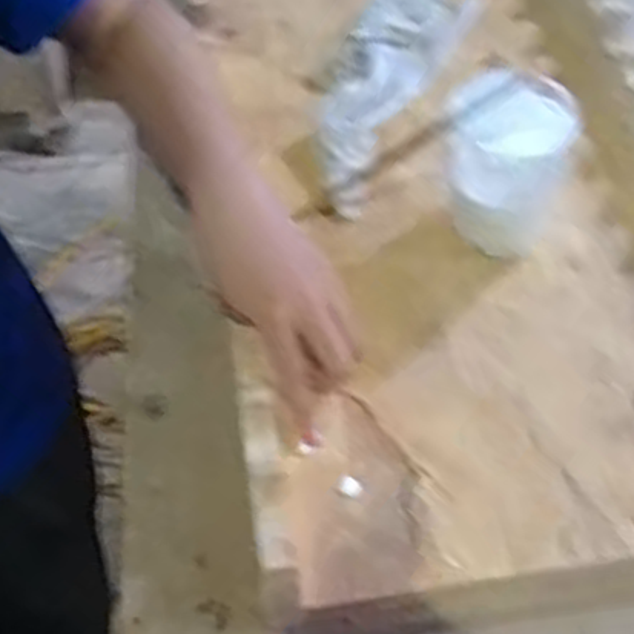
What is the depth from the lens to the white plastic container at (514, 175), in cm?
69.8
